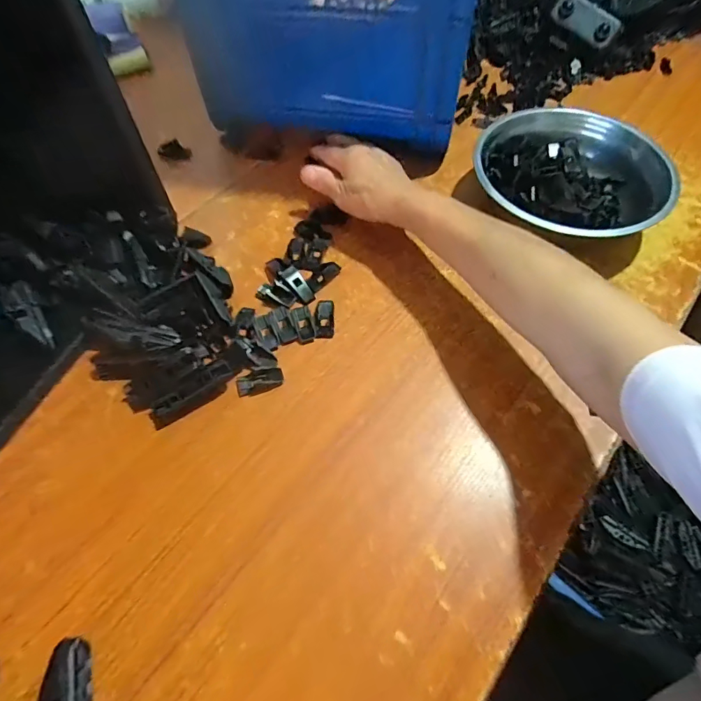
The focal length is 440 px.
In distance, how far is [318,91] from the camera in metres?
0.52

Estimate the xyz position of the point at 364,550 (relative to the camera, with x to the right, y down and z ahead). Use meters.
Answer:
(0.010, 0.152, 0.332)

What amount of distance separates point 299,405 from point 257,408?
3.7 cm

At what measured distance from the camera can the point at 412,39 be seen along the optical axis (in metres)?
0.45

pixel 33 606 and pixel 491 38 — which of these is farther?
pixel 491 38

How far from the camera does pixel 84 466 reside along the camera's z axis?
362 millimetres

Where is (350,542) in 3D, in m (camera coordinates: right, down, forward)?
(0.000, 0.148, 0.335)

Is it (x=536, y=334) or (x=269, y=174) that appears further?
(x=269, y=174)

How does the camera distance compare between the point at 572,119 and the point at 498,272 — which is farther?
the point at 572,119

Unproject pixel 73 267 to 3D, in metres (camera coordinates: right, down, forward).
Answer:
(-0.267, -0.079, 0.429)

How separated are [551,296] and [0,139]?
459 millimetres

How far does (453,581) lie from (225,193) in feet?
1.57

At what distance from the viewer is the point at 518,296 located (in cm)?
33.3

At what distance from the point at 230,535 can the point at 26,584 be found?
0.487 ft

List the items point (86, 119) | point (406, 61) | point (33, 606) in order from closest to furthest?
1. point (33, 606)
2. point (86, 119)
3. point (406, 61)

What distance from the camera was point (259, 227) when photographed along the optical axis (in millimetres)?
506

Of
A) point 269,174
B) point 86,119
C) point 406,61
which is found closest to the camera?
point 86,119

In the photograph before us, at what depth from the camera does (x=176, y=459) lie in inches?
14.69

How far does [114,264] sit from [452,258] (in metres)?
0.33

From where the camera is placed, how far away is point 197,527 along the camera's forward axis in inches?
13.64

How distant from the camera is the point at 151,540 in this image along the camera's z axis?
13.42 inches

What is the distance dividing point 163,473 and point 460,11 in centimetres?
49.6

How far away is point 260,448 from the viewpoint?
1.243 ft
